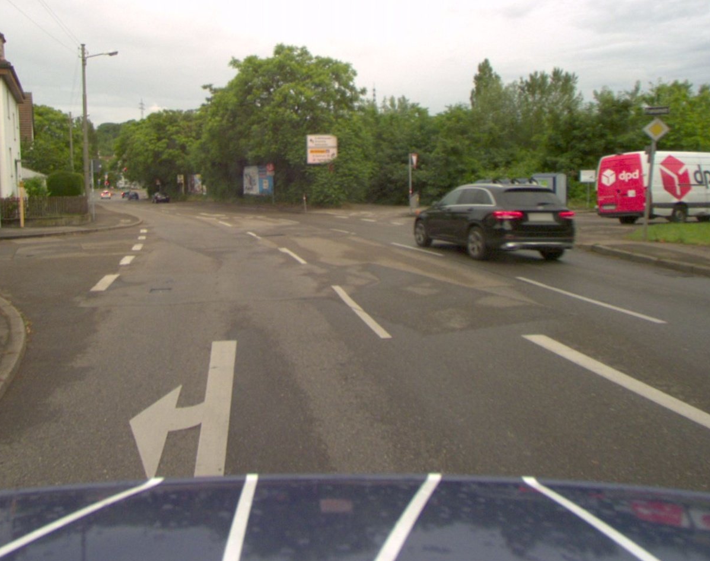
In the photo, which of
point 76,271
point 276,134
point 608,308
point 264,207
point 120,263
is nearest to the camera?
point 608,308

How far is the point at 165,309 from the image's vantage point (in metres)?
7.63

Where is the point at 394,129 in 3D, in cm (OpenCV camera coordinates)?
(301, -1246, 4457)

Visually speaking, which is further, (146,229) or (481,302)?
(146,229)

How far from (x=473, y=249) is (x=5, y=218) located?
663 inches

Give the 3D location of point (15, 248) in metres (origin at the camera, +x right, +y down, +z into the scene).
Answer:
(-10.18, -0.87, 14.67)

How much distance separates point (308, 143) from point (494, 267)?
78.4 feet

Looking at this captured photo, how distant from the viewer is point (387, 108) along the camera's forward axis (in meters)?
53.7

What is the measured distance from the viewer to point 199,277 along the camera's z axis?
10.3 meters

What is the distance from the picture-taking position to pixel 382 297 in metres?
8.60

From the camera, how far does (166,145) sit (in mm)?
63698

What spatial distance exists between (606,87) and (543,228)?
1474 inches

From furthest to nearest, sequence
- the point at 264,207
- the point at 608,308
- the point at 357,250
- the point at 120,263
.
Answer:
the point at 264,207 → the point at 357,250 → the point at 120,263 → the point at 608,308

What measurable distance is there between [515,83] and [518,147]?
578 centimetres

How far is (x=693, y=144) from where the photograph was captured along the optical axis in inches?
1268

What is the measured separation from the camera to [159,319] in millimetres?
7042

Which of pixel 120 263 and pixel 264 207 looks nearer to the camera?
pixel 120 263

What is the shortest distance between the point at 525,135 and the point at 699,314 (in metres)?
36.3

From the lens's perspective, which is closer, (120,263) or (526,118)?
(120,263)

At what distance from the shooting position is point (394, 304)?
8142 mm

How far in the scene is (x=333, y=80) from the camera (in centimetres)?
3450

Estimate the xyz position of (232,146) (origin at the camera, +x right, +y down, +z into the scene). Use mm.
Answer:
(-9736, -10560, 40711)

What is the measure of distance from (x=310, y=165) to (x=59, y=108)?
173 ft
